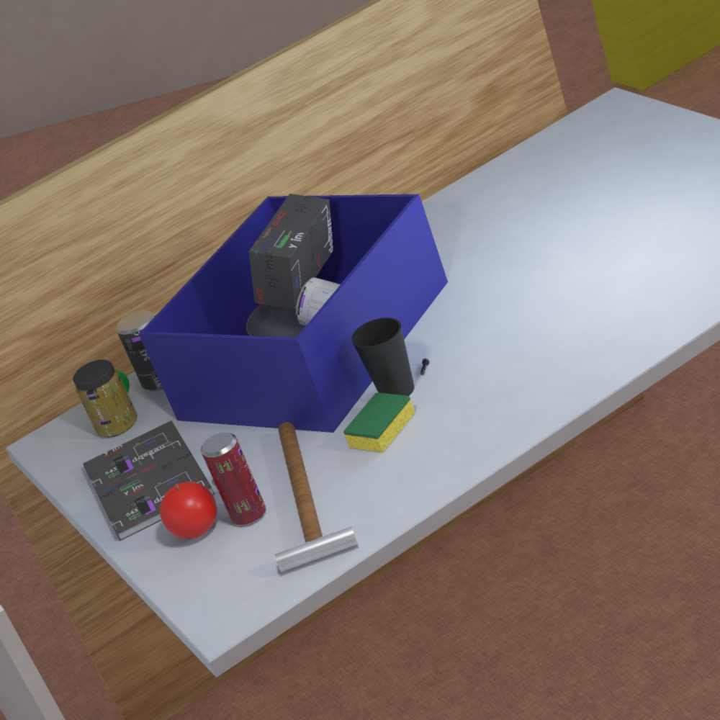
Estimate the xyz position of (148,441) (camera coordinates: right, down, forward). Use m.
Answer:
(-0.330, 0.126, 2.656)

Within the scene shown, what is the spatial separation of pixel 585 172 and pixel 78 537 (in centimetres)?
114.7

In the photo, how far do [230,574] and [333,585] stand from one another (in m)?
0.160

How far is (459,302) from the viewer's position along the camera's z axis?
2.741 meters

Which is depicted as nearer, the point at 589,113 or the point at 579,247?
the point at 579,247

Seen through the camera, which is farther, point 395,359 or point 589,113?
point 589,113

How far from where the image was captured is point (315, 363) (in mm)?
2495

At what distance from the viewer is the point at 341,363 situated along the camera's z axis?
2552 mm

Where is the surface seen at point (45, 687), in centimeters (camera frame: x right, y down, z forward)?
(-38.1, 39.8, 206.4)

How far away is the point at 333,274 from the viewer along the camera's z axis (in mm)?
2913

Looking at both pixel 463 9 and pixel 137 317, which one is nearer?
pixel 137 317

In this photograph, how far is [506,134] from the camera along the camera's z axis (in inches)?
132.98

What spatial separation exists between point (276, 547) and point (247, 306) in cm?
60.3

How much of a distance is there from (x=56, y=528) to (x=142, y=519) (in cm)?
70.4

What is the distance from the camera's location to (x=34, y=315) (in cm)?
297.6

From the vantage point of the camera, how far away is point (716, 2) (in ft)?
16.779

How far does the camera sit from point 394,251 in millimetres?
2664
